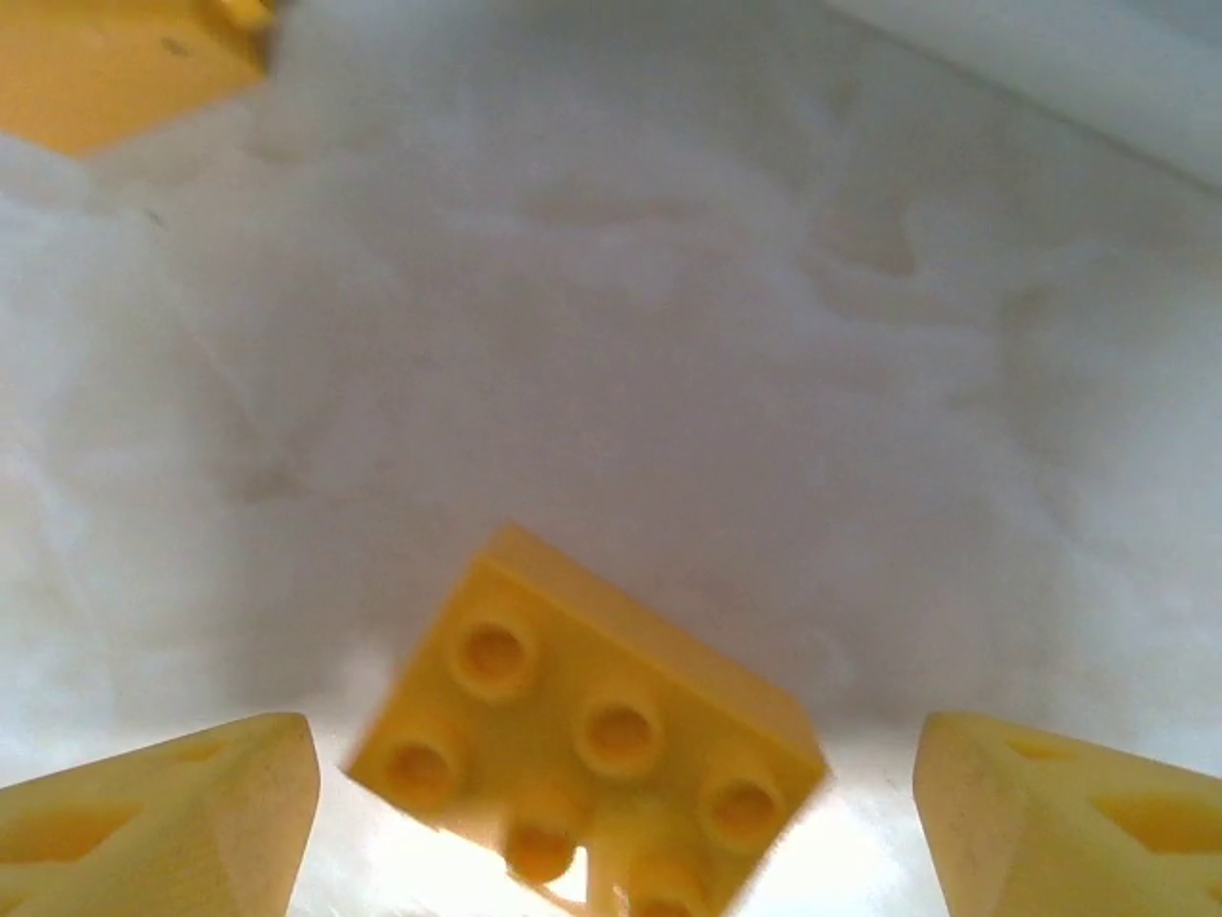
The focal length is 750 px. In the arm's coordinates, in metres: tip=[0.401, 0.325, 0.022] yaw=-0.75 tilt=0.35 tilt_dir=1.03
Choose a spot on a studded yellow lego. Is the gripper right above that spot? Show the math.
Studded yellow lego: at (583, 734)
Spot straight below the gripper: (616, 750)
Gap right in the picture ≈ -0.003 m
Gap up in the picture ≈ 0.007 m
Picture right, in the arm's axes = (cos(yaw), sin(yaw)) = (cos(-0.75), sin(-0.75)) = (0.732, -0.682)
Picture up, in the arm's axes = (-sin(yaw), cos(yaw)) = (0.682, 0.732)
Move = gap right × picture right + gap up × picture up = -0.003 × (0.732, -0.682) + 0.007 × (0.682, 0.732) = (0.003, 0.007) m
Target = tip + move = (0.401, 0.325) + (0.003, 0.007) = (0.404, 0.332) m
Length of the move = √(0.003² + 0.007²) = 0.008 m
Lined up (within 0.02 m)? 0.008 < 0.02, so yes
